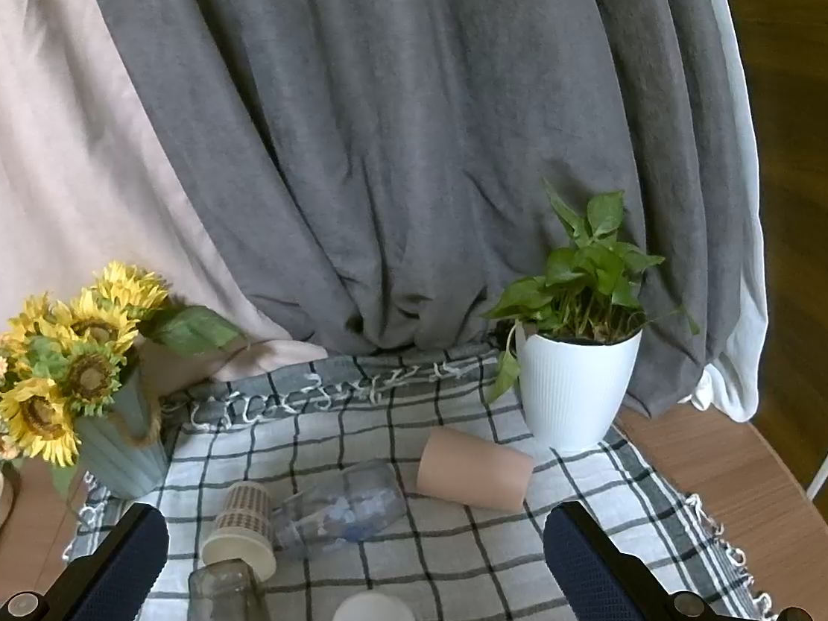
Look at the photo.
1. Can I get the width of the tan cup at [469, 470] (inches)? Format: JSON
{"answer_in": 2.4}
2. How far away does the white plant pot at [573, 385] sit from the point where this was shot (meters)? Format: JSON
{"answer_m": 0.412}
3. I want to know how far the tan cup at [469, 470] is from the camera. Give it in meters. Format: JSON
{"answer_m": 0.414}
